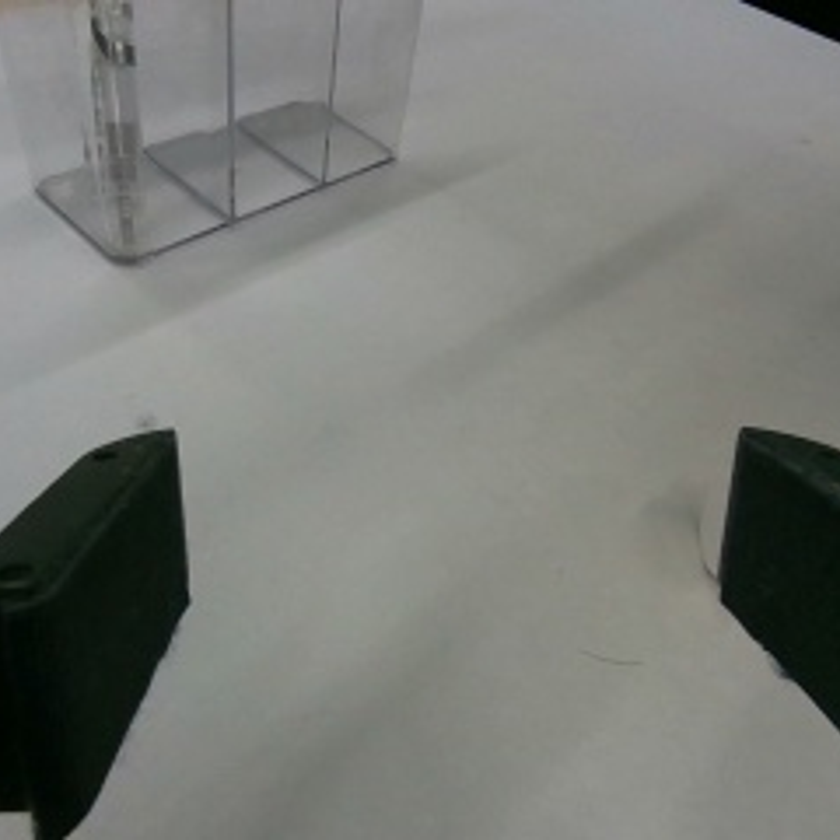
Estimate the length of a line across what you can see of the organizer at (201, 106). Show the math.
Actual size ≈ 13.4 cm
Edges: (19, 131), (400, 131)
Apparent size = 400 − 19 = 381 px
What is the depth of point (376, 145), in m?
0.291
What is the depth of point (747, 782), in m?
0.154
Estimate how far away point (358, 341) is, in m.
0.229
